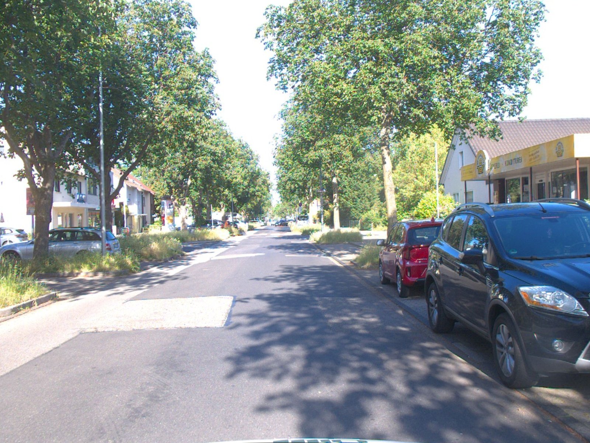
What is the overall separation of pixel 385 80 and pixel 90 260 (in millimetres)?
10556

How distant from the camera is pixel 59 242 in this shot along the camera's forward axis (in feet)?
73.2

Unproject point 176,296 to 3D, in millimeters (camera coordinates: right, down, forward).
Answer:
(-2467, 1475, 12318)

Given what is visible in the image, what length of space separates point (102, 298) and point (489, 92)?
12940 millimetres

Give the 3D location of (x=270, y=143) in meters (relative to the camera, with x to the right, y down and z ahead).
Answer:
(-1.58, -4.84, 38.53)

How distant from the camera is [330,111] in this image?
21090 mm

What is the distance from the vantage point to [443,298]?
803 cm

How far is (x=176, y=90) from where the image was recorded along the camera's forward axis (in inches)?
981

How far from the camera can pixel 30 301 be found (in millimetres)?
11695

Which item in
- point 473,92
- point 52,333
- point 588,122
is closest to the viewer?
point 52,333

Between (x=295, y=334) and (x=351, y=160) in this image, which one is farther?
(x=351, y=160)

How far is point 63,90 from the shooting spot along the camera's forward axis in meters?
18.0

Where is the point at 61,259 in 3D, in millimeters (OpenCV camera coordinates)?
(-7695, 1180, 19504)

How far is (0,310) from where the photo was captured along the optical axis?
1069 cm

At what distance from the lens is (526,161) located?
22.8 metres

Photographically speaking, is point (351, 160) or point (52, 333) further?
point (351, 160)

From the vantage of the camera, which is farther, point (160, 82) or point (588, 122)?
point (588, 122)

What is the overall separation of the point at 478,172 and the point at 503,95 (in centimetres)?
932

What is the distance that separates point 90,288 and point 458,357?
10.9 metres

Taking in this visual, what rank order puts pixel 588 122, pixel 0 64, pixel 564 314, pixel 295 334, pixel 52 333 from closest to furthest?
1. pixel 564 314
2. pixel 295 334
3. pixel 52 333
4. pixel 0 64
5. pixel 588 122

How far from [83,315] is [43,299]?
2.77 meters

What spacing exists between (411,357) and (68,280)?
42.8ft

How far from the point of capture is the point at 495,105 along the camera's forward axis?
66.0 ft
